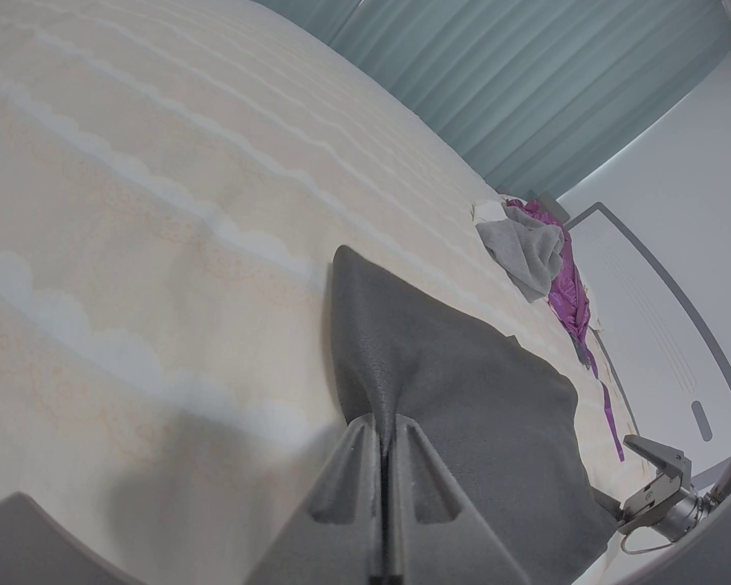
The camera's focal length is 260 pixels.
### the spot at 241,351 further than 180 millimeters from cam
no

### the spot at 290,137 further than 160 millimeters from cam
yes

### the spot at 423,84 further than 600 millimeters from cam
yes

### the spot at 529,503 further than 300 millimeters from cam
no

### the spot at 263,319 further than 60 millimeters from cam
yes

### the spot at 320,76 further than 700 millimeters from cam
no

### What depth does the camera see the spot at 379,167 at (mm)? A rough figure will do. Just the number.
296

